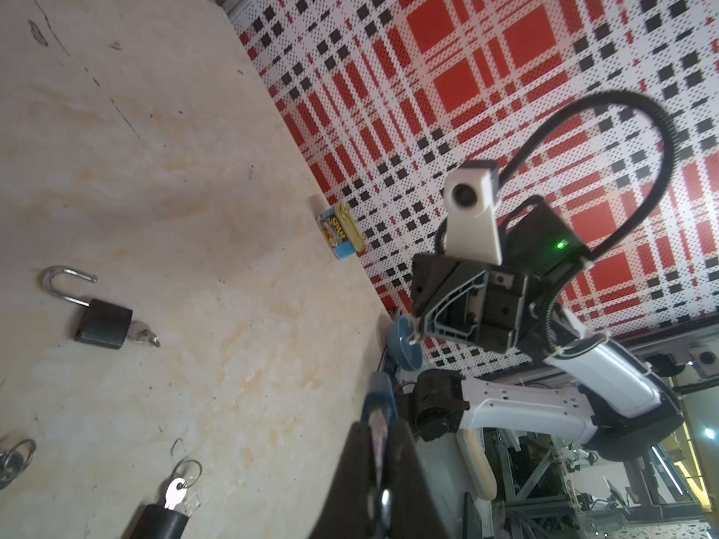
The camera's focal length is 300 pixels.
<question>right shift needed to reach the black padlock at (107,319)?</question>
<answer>No</answer>
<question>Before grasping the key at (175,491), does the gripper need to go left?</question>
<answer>Yes</answer>
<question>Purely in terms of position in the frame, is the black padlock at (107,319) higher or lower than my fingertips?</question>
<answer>The black padlock at (107,319) is higher in the frame.</answer>
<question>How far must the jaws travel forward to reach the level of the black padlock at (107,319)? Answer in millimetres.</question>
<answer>The black padlock at (107,319) is 136 mm ahead.</answer>
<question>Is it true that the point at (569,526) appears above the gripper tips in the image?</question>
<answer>No.</answer>
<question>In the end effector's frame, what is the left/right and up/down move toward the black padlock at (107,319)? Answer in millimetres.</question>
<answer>It's 209 mm left and 53 mm down in the gripper's frame.</answer>
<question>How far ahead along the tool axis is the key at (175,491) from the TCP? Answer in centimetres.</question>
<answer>I'd say 8.3 cm.</answer>
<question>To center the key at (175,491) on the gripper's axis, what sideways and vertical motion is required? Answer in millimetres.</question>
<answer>In the end effector's frame, pointing the fingers straight at the key at (175,491) calls for a shift of 161 mm left and 173 mm down.</answer>
